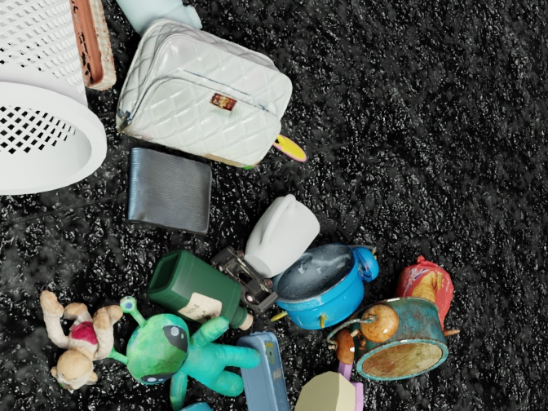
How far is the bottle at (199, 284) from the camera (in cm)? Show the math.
Opposite edges: (154, 267), (252, 318)
Physical span ≈ 13.1 cm
Apparent span = √((252 - 154)² + (318 - 267)²) = 110 px
Focal length ≈ 750 px
Distance from the camera = focal length · physical span / apparent span = 750 · 13.1 / 110 = 89.3 cm
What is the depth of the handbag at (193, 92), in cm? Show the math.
Opposite edges: (128, 71), (282, 116)
Physical span ≈ 19.1 cm
Apparent span = √((282 - 128)² + (116 - 71)²) = 160 px
Distance from the camera = focal length · physical span / apparent span = 750 · 19.1 / 160 = 89.5 cm
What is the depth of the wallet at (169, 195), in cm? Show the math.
Opposite edges: (133, 148), (205, 233)
Physical span ≈ 13.4 cm
Apparent span = √((205 - 133)² + (233 - 148)²) = 111 px
Distance from the camera = focal length · physical span / apparent span = 750 · 13.4 / 111 = 90.5 cm
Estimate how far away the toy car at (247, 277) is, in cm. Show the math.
Opposite edges: (218, 253), (271, 306)
Physical span ≈ 9.3 cm
Apparent span = √((271 - 218)² + (306 - 253)²) = 75 px
Distance from the camera = focal length · physical span / apparent span = 750 · 9.3 / 75 = 93.0 cm
